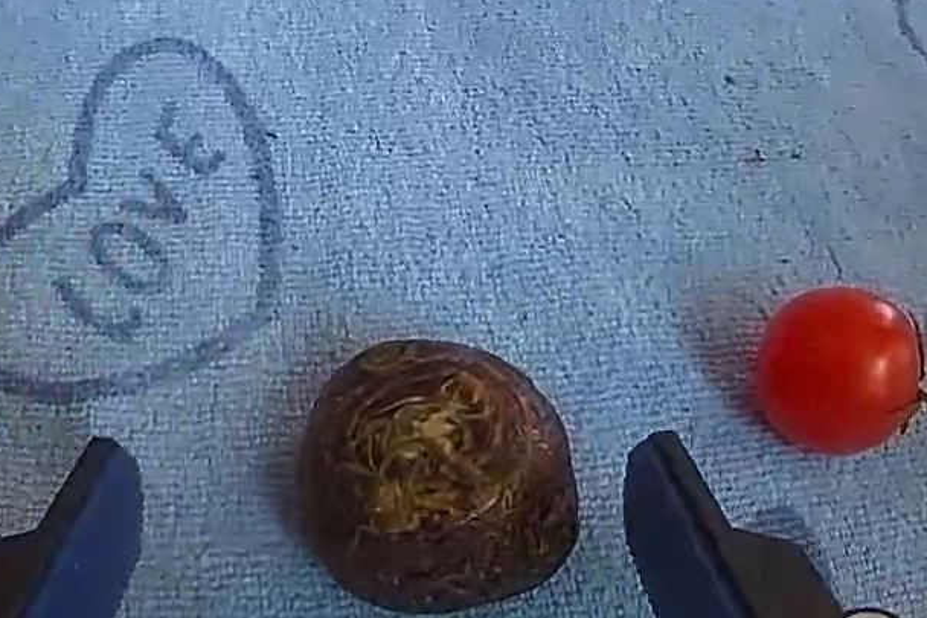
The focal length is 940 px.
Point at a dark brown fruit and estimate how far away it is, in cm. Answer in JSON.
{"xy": [438, 493], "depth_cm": 11.4}
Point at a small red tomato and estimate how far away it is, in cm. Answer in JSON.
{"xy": [845, 356], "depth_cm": 12.8}
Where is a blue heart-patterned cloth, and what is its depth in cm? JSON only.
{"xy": [133, 17], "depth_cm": 19.7}
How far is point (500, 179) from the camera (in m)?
0.174
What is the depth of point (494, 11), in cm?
20.1
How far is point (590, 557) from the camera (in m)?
0.130
